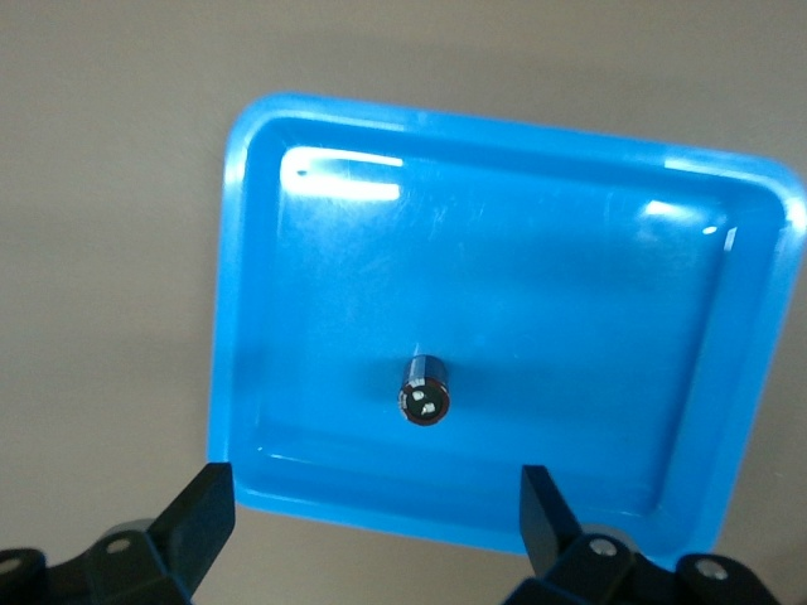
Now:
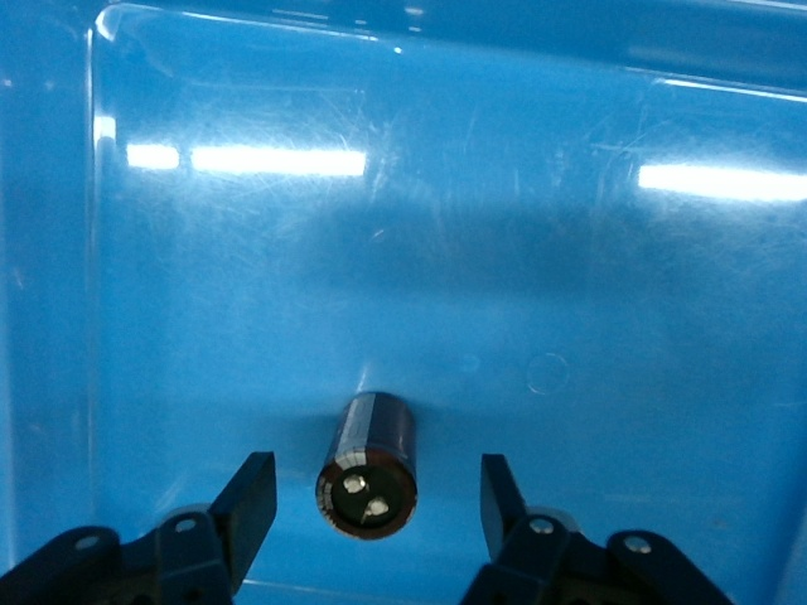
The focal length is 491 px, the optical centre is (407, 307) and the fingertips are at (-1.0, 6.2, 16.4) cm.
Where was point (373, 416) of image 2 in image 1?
[426, 365]
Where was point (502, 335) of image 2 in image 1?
[499, 321]
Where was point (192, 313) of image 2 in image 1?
[324, 308]
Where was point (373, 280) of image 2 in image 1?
[426, 291]
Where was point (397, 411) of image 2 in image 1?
[438, 364]
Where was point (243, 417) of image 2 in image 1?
[350, 368]
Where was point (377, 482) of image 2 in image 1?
[430, 395]
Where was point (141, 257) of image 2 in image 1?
[298, 277]
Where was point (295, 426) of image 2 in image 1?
[379, 373]
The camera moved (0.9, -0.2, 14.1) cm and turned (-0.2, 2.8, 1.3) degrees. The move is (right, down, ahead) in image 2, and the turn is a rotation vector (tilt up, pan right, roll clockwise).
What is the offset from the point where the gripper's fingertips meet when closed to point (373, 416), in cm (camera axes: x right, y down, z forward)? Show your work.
In image 1: (426, 365)
Lens distortion: small
Corrected for the turn = (426, 365) rotated by (0.2, -2.8, -1.3) degrees = (403, 363)
Parallax in y = 363 - 416 = -53 px
Pixels from centre = 363 - 307 = 56 px
Depth = (focal length * move down - pixels from centre * move ahead) / parallax = (491 * (-0.2) - 56 * 14.1) / (-53) = (-98.2 - 789.6) / (-53) = -887.8 / (-53) = 16.8 cm
Right of the camera = (x - centre x) * depth / focal length = (373 - 407) * 16.8 / 491 = -1.2 cm
Down from the camera = (y - centre y) * depth / focal length = (416 - 307) * 16.8 / 491 = 3.7 cm
From the fingertips = (right, down, depth) - fingertips = (-1.2, 3.7, 16.8) - (-1.0, 6.2, 16.4) = (-0.2, -2.5, 0.4) cm
Between the fingers? no
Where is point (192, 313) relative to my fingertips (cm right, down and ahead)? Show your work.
In image 1: (324, 308)
Lens distortion: small
Corrected for the turn = (324, 308) rotated by (0.2, -2.8, -1.3) degrees = (299, 308)
Parallax in x = 299 - 192 = 107 px
Pixels from centre = 299 - 407 = -108 px
Depth = (focal length * move right - pixels from centre * move ahead) / parallax = (491 * 0.9 - (-108) * 14.1) / 107 = (441.9 - (-1522.8)) / 107 = 1964.7 / 107 = 18.4 cm
Right of the camera = (x - centre x) * depth / focal length = (192 - 407) * 18.4 / 491 = -8.1 cm
Down from the camera = (y - centre y) * depth / focal length = (313 - 307) * 18.4 / 491 = 0.2 cm
From the fingertips = (right, down, depth) - fingertips = (-8.1, 0.2, 18.4) - (-1.0, 6.2, 16.4) = (-7.1, -6.0, 2.0) cm
Between the fingers? no
